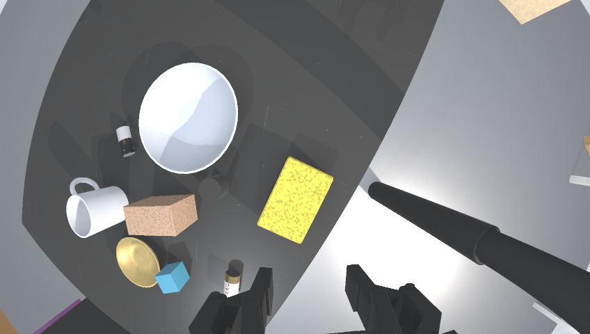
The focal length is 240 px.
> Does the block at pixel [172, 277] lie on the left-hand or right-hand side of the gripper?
left
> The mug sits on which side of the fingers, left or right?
left
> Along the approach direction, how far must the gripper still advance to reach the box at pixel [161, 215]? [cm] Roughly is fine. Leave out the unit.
17
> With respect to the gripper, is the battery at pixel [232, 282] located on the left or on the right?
left
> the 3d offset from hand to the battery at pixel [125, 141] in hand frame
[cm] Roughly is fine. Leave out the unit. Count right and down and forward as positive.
-30, -9, 23
